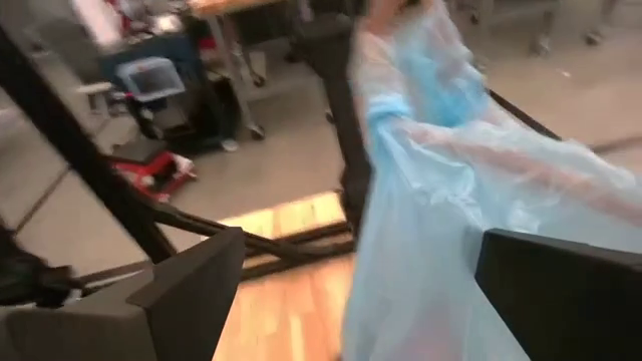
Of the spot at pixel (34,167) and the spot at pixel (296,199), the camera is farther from the spot at pixel (34,167).
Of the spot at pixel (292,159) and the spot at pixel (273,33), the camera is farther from the spot at pixel (273,33).
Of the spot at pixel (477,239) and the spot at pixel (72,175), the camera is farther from the spot at pixel (72,175).
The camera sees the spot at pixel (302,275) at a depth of two feet.
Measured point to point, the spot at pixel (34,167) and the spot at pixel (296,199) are nine feet apart.
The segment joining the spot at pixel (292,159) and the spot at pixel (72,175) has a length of six feet.
